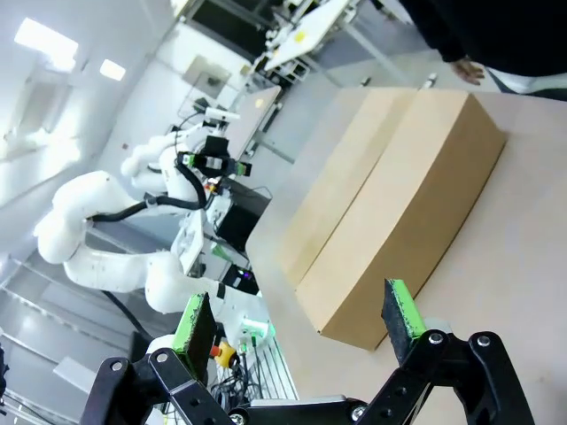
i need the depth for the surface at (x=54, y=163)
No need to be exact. It's 129 in away.
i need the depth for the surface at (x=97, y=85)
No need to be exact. It's 139 in away.
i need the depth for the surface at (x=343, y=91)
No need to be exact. It's 37 in away.
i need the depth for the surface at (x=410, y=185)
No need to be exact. It's 14 in away.
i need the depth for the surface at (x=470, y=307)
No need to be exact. It's 13 in away.
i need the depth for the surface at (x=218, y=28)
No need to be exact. It's 219 in away.
